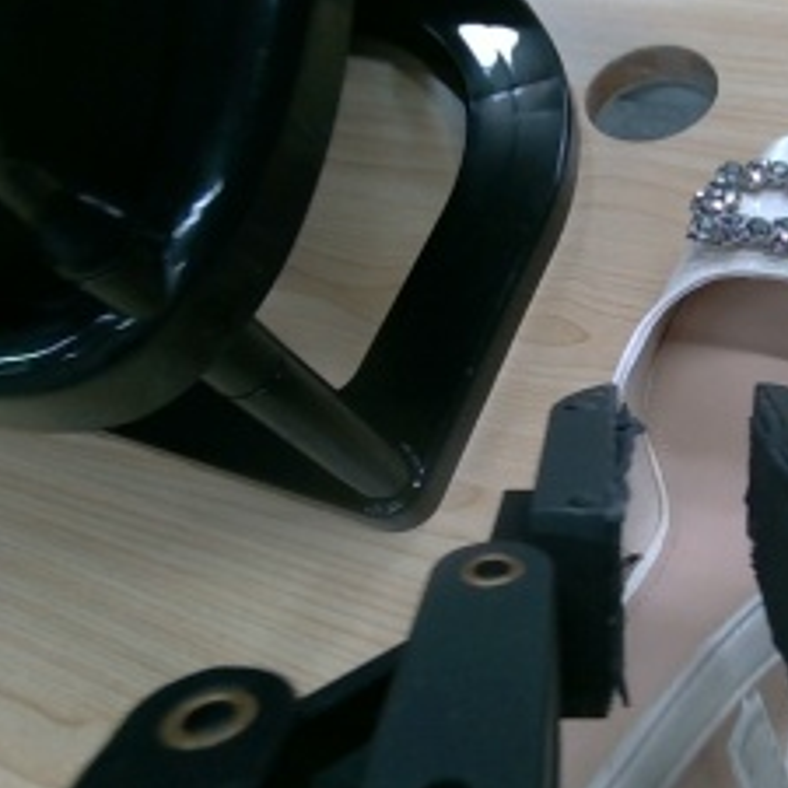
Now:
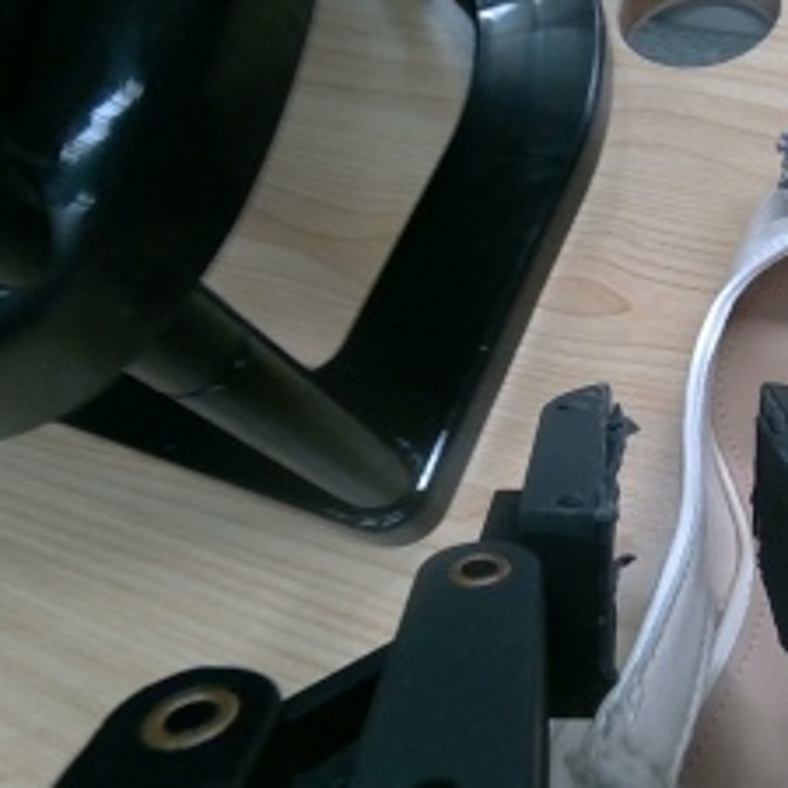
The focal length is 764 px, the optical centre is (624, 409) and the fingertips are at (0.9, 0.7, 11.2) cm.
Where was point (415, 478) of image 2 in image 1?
[413, 474]
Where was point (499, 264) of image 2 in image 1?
[481, 305]
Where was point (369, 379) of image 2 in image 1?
[376, 400]
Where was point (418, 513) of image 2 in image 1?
[414, 503]
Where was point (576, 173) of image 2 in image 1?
[546, 230]
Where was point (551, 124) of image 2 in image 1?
[526, 191]
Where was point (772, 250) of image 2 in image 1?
[681, 286]
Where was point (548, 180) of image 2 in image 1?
[523, 236]
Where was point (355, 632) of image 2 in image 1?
[366, 600]
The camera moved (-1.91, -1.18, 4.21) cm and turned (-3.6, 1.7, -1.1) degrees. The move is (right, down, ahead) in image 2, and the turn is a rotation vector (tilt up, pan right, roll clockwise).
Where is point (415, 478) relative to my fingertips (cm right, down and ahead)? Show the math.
In image 1: (413, 474)
Lens distortion: small
Without the rotation = (413, 474) rotated by (3.6, -1.7, 1.1) degrees = (388, 422)
Shift in y = 422 - 478 = -56 px
Pixels from centre = 422 - 409 = 13 px
Depth = (focal length * move down - pixels from centre * move ahead) / shift = (764 * (-1.18) - 13 * 4.21) / (-56) = (-901.52 - 54.73) / (-56) = -956.25 / (-56) = 17.1 cm
Right of the camera = (x - centre x) * depth / focal length = (415 - 624) * 17.1 / 764 = -4.7 cm
Down from the camera = (y - centre y) * depth / focal length = (478 - 409) * 17.1 / 764 = 1.5 cm
Offset = (right, down, depth) - fingertips = (-4.7, 1.5, 17.1) - (0.9, 0.7, 11.2) = (-5.6, 0.8, 5.9) cm
Would the fingertips close on that exact spot? no
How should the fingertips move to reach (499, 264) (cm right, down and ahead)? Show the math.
In image 1: (481, 305)
Lens distortion: small
Without the rotation = (481, 305) rotated by (3.6, -1.7, 1.1) degrees = (458, 252)
Shift in x = 458 - 499 = -41 px
Pixels from centre = 458 - 624 = -166 px
Depth = (focal length * move right - pixels from centre * move ahead) / shift = (764 * (-1.91) - (-166) * 4.21) / (-41) = (-1459.24 - (-698.86)) / (-41) = -760.38 / (-41) = 18.5 cm
Right of the camera = (x - centre x) * depth / focal length = (499 - 624) * 18.5 / 764 = -3.0 cm
Down from the camera = (y - centre y) * depth / focal length = (264 - 409) * 18.5 / 764 = -3.5 cm
Offset = (right, down, depth) - fingertips = (-3.0, -3.5, 18.5) - (0.9, 0.7, 11.2) = (-3.9, -4.2, 7.3) cm
Would the fingertips close on that exact spot? no
